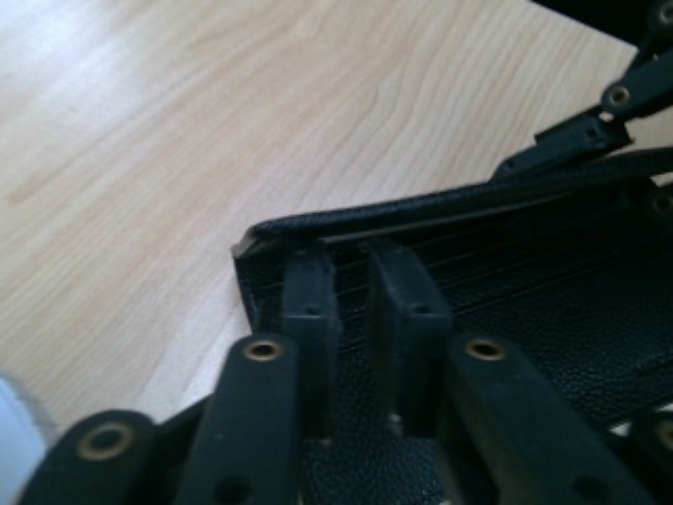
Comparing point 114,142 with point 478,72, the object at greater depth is point 478,72.
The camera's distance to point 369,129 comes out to 0.223 metres.
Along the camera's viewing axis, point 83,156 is 0.192 metres out.
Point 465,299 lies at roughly 0.184 metres from the camera.
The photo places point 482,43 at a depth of 0.264 metres.
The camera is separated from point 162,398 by 0.153 metres.
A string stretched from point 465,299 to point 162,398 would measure 0.119 metres.
